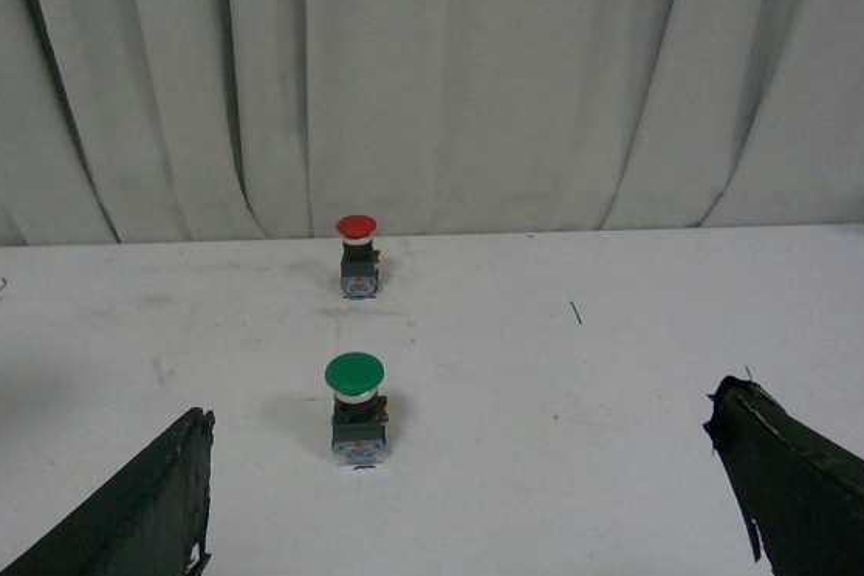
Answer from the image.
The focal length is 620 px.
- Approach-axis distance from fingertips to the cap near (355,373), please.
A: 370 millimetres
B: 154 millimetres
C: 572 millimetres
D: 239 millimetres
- D: 239 millimetres
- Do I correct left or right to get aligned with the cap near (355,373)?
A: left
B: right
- A: left
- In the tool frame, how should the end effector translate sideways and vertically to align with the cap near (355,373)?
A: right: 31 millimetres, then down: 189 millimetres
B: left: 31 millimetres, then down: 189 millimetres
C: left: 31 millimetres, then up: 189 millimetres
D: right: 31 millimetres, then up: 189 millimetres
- B: left: 31 millimetres, then down: 189 millimetres
